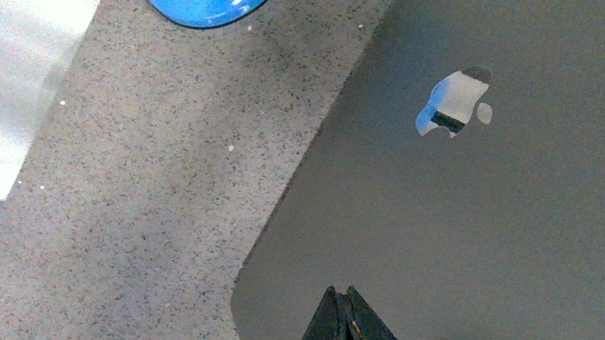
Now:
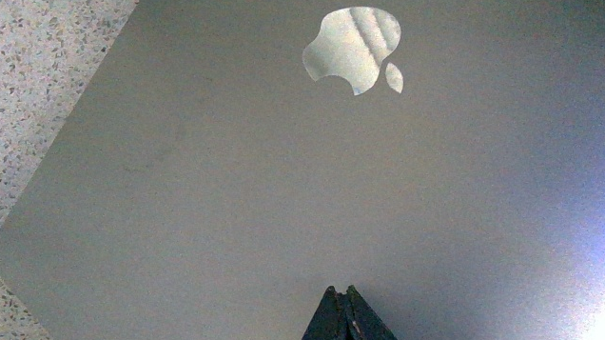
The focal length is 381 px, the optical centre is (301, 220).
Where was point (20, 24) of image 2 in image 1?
[236, 135]
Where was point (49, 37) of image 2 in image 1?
[257, 144]
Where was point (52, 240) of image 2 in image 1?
[275, 293]
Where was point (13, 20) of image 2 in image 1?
[232, 132]
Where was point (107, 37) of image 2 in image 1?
[300, 143]
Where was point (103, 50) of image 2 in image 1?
[298, 152]
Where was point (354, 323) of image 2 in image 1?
on the gripper
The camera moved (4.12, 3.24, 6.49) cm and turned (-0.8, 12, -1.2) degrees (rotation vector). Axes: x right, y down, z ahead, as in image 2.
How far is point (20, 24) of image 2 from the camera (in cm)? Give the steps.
Same point in image 1: (236, 135)
Lens distortion: small
Without the rotation = (236, 135) rotated by (0.8, -12, 1.2) degrees = (151, 122)
Disparity in x = 151 - 20 = 131 px
Pixels from centre = 151 - 301 = -150 px
Depth = (focal length * move right - pixels from centre * move ahead) / disparity = (381 * 4.12 - (-150) * 6.49) / 131 = (1569.72 - (-973.5)) / 131 = 2543.22 / 131 = 19.4 cm
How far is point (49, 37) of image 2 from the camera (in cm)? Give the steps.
Same point in image 1: (257, 144)
Lens distortion: small
Without the rotation = (257, 144) rotated by (0.8, -12, 1.2) degrees = (174, 133)
Disparity in x = 174 - 49 = 125 px
Pixels from centre = 174 - 301 = -127 px
Depth = (focal length * move right - pixels from centre * move ahead) / disparity = (381 * 4.12 - (-127) * 6.49) / 125 = (1569.72 - (-824.23)) / 125 = 2393.95 / 125 = 19.2 cm
